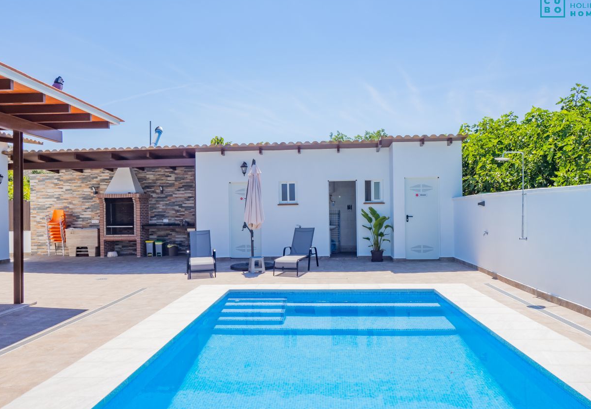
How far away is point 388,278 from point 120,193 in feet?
33.1

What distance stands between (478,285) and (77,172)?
46.9ft

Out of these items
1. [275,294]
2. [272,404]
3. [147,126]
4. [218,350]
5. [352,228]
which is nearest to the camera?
[272,404]

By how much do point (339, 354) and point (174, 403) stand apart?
2.03 metres

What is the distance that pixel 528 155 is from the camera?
1062 centimetres

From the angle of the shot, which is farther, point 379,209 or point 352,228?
point 352,228

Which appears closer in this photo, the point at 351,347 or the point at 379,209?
the point at 351,347

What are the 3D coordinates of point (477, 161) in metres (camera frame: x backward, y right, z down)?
(-12.49, 5.66, -1.34)

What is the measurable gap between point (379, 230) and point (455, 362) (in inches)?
292

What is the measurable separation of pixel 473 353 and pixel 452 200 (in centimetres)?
751

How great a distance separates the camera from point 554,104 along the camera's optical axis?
11659 mm

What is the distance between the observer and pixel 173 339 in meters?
4.74

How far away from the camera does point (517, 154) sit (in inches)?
434

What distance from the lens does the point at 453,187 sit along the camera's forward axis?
11683 mm

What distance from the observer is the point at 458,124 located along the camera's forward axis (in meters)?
17.1

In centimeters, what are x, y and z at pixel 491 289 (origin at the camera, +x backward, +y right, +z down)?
(-747, 364, 159)

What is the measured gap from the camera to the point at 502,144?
12.3m

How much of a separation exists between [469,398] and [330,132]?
2043 inches

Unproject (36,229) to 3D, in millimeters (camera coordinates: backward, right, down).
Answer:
(-15294, -9969, 950)

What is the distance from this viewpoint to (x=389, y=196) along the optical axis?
12167 millimetres

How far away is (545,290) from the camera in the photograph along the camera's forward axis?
6.55 metres

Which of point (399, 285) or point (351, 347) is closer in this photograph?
point (351, 347)

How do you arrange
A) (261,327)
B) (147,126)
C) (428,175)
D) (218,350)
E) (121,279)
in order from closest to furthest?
(218,350)
(261,327)
(121,279)
(428,175)
(147,126)
